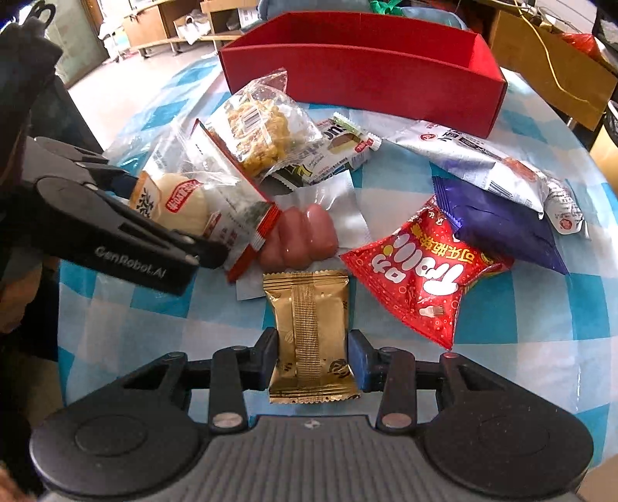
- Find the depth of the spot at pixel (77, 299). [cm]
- 19.2 centimetres
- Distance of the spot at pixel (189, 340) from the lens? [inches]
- 6.7 inches
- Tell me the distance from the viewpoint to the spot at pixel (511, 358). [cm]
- 14.2 centimetres
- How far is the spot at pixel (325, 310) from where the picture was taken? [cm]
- 14.5 centimetres
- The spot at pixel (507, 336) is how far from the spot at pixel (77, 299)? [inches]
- 13.2 inches
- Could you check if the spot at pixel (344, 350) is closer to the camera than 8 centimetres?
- No
